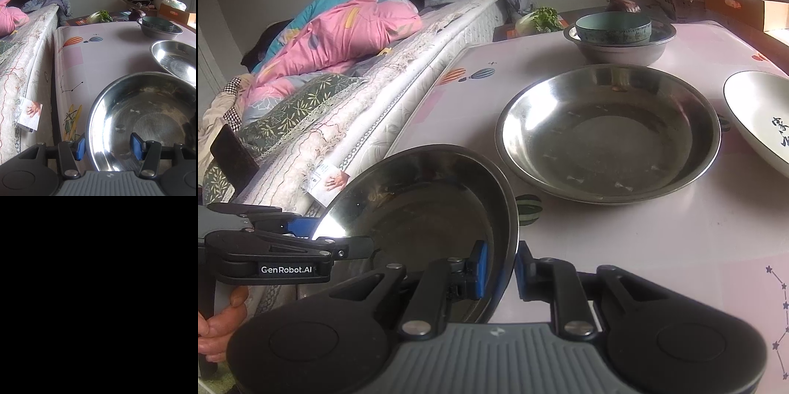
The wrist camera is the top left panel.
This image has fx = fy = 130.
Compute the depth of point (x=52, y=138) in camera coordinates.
38.2cm
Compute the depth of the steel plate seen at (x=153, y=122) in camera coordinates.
17.0cm
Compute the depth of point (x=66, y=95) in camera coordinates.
25.0cm
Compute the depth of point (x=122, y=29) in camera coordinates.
44.0cm
